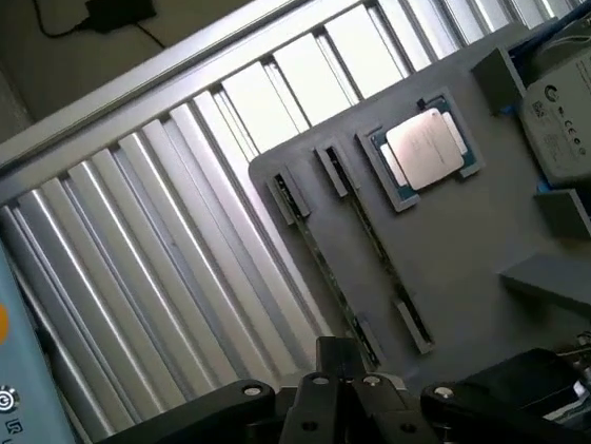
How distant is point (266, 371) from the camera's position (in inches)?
11.30

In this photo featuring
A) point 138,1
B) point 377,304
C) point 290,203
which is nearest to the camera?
point 290,203

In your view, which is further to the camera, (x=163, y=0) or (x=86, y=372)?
(x=163, y=0)

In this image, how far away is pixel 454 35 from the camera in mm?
282

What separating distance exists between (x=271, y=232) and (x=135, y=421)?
0.17 metres

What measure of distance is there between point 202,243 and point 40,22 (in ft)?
3.92

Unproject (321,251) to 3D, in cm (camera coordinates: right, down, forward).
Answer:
(1.8, 2.0, 27.7)

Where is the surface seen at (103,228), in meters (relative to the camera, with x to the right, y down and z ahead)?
(-0.134, 0.005, 0.291)

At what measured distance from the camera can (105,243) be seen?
29.2 centimetres

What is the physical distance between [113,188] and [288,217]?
12.9cm

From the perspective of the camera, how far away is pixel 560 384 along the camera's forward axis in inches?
8.02

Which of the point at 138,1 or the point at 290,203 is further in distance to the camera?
the point at 138,1

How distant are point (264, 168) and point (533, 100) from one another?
0.17 meters

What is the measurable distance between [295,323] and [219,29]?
8.13 inches

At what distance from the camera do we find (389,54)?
28.1 cm

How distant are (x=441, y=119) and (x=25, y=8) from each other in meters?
1.31

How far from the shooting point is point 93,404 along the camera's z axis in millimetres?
291

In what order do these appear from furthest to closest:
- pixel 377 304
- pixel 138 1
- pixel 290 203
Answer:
pixel 138 1 → pixel 377 304 → pixel 290 203

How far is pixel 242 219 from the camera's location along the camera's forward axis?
0.940ft

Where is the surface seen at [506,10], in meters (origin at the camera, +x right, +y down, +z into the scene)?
(0.143, -0.143, 0.279)

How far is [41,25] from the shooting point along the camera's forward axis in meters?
1.14

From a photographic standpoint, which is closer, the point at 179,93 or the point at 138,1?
the point at 179,93

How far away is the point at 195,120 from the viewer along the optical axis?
287 mm
